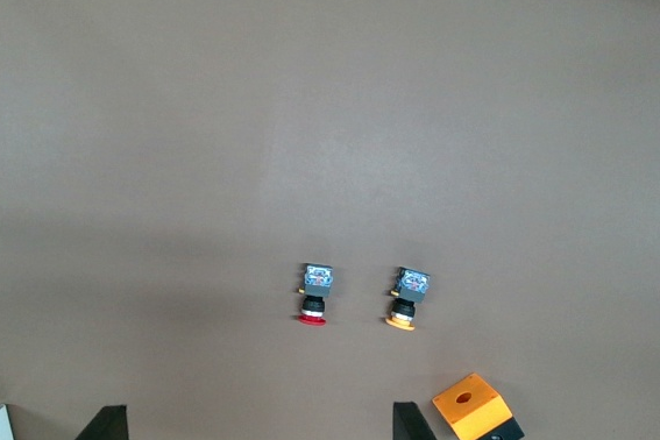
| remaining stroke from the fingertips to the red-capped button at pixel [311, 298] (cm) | 41.8 |
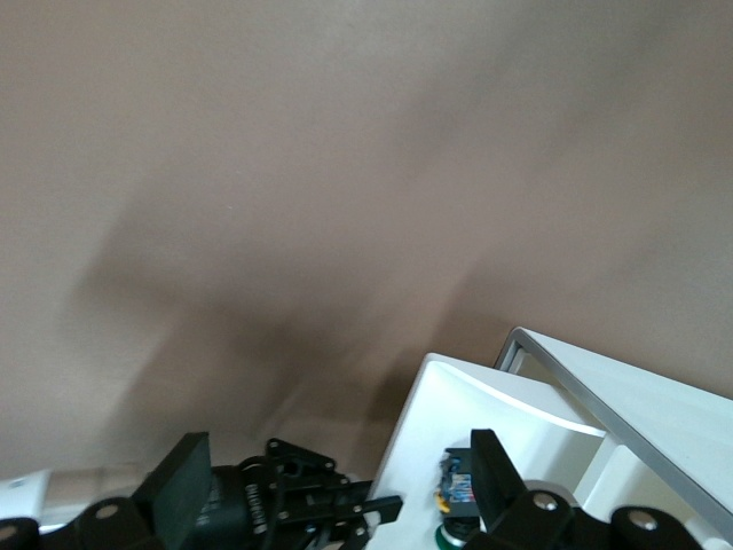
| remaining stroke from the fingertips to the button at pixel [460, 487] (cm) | 14.4 |
